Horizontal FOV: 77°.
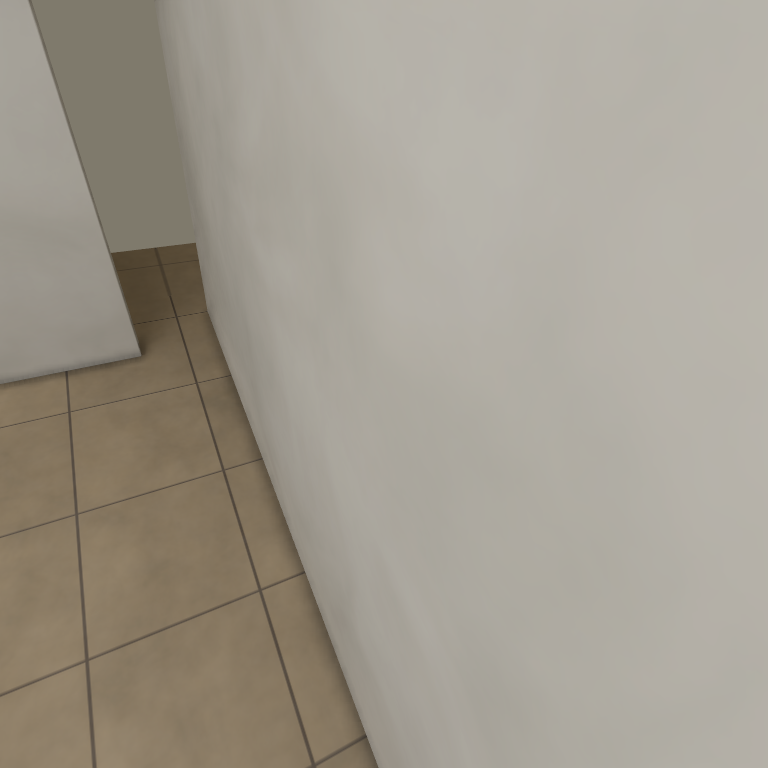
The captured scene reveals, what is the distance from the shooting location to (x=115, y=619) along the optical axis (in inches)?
41.63

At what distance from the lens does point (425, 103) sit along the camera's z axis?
29.0 cm

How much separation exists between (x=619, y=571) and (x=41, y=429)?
1571mm

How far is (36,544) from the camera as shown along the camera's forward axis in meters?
1.149

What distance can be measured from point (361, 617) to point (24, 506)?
3.201ft

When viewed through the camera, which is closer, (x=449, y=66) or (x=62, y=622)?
(x=449, y=66)

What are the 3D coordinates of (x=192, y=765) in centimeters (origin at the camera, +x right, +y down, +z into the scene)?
(-35.6, 71.0, 90.2)

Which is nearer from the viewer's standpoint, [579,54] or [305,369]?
[579,54]

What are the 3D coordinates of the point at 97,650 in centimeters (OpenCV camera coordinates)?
(-59.9, 55.7, 101.3)

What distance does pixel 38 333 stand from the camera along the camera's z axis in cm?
140.9

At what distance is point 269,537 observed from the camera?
48.41 inches

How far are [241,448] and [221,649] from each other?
0.535m

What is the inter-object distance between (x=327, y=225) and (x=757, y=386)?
40.2 centimetres

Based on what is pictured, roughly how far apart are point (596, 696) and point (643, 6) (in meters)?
0.330

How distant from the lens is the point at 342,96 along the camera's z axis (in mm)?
386

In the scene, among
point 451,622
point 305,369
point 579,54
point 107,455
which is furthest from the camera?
point 107,455

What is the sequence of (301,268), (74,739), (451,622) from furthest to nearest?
(74,739) > (301,268) > (451,622)

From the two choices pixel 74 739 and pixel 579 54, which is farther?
pixel 74 739

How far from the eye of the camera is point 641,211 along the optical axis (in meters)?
0.184

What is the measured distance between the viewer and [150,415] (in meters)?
1.452

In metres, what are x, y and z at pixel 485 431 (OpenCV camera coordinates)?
(0.066, 0.031, 0.316)

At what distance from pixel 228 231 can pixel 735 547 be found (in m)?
1.010

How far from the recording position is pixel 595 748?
291 millimetres
